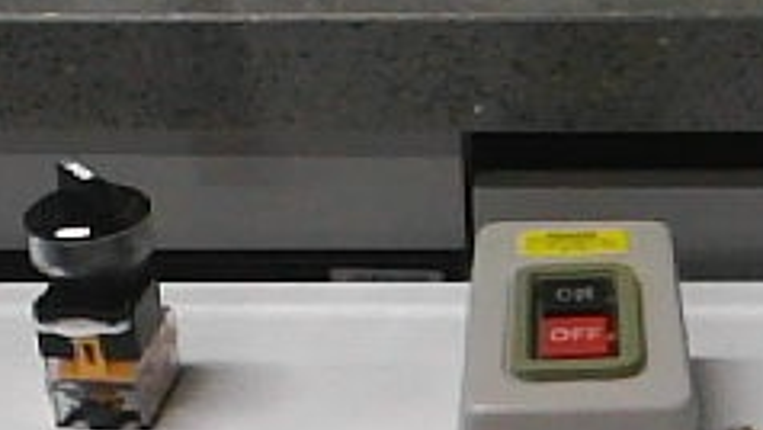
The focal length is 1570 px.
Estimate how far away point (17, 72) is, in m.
0.50
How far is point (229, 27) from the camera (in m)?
0.49
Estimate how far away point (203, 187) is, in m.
0.53
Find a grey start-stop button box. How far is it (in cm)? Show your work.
Pixel: (575, 409)
Edge pixels: (463, 393), (694, 393)
Size in pixels = 694 - 463 = 231 px
Actual size ~ 5.5 cm
Depth = focal length * actual size / size in pixels = 1570 * 5.5 / 231 = 37.4 cm
